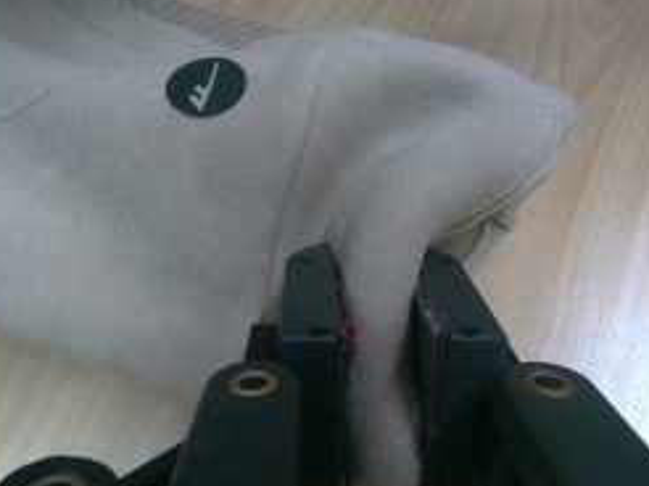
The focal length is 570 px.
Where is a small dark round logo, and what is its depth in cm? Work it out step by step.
Location: (207, 83)
Opposite edges: (167, 88), (244, 88)
Apparent size = 244 - 167 = 77 px
Actual size ≈ 1.8 cm
Depth = focal length · actual size / apparent size = 570 · 1.8 / 77 = 13.3 cm
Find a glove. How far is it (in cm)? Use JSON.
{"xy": [59, 149], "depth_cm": 12.5}
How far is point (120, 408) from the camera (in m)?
0.148
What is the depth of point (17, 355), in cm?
15.9
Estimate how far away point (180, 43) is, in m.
0.150
